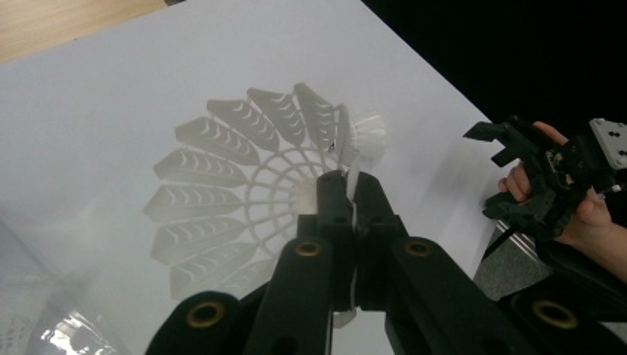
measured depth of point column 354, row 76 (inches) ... 18
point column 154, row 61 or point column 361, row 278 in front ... point column 361, row 278
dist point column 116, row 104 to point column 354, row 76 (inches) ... 12
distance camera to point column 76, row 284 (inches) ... 10
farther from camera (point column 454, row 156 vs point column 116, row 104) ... point column 454, row 156
